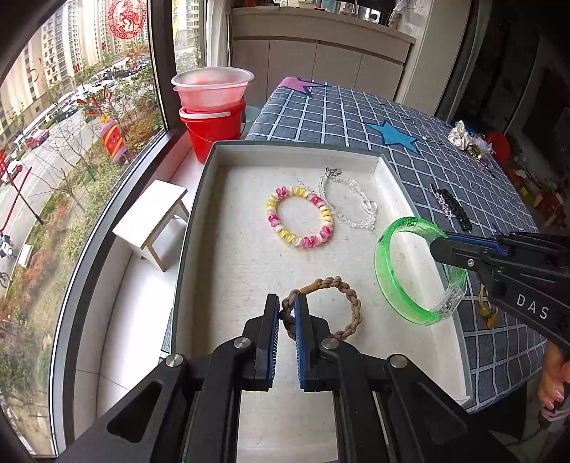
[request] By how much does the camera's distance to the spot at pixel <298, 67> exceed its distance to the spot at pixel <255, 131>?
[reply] roughly 75.9 cm
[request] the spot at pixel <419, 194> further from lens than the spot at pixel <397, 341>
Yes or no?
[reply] yes
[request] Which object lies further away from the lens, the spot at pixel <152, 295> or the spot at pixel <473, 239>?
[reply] the spot at pixel <152, 295>
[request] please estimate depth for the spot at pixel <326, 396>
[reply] roughly 12.8 cm
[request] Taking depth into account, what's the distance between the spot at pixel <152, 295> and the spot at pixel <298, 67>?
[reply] roughly 146.6 cm
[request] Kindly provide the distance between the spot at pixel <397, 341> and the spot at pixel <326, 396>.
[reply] roughly 7.4 cm
